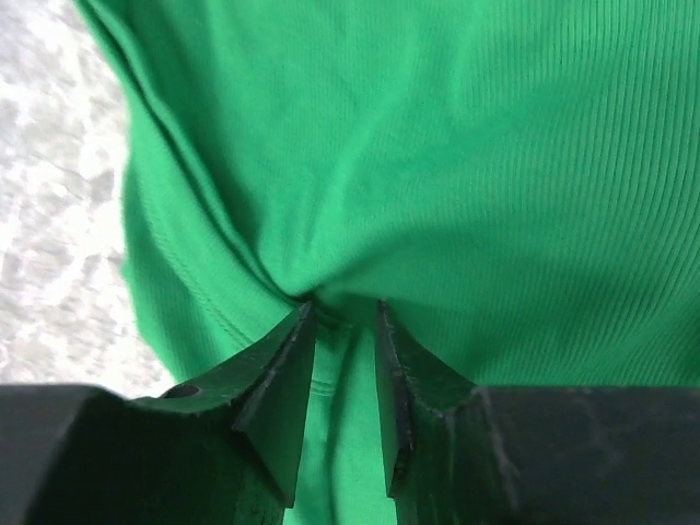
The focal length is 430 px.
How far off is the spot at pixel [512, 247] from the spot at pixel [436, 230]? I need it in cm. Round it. It's about 2 centimetres.
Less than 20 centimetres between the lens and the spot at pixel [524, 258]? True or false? true
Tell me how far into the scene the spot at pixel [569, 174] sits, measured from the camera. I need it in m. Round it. The spot at pixel [569, 174] sits about 0.11 metres away.
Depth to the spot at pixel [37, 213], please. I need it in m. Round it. 0.22 metres.
